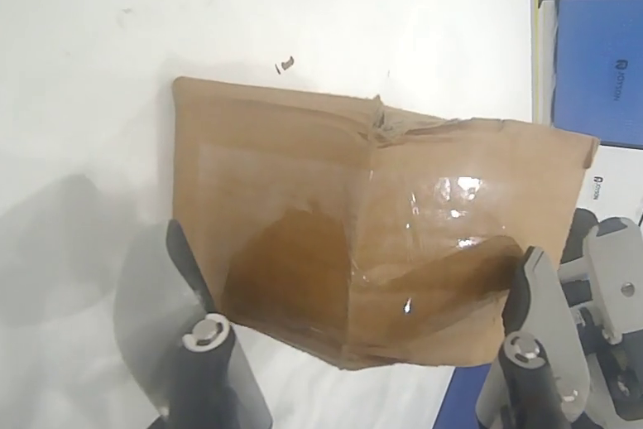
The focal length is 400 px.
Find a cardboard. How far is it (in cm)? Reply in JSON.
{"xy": [366, 233], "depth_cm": 10.3}
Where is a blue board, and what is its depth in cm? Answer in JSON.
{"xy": [623, 54], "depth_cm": 290.5}
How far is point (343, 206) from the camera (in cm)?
10.2
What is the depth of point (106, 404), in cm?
13.7
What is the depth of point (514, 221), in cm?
12.5
